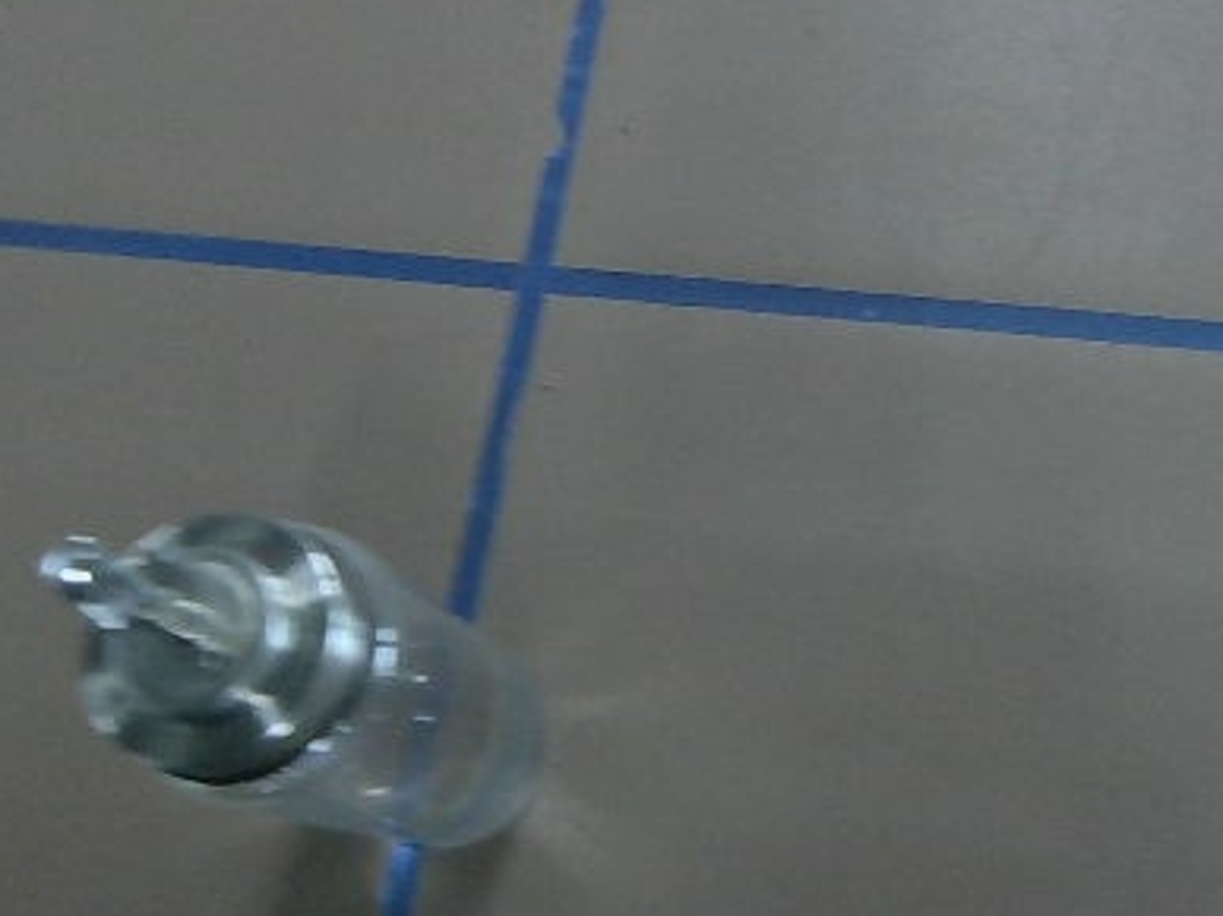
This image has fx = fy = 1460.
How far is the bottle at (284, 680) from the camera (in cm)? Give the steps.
Real span ≈ 5.9 cm
Edges: (254, 806), (321, 533)
Apparent span = √((321 - 254)² + (806 - 533)²) = 281 px
Distance = focal length × real span / apparent span = 1460 × 5.9 / 281 = 30.7 cm
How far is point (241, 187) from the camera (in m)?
0.507
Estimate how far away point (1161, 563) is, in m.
0.446
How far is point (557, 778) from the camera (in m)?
0.437
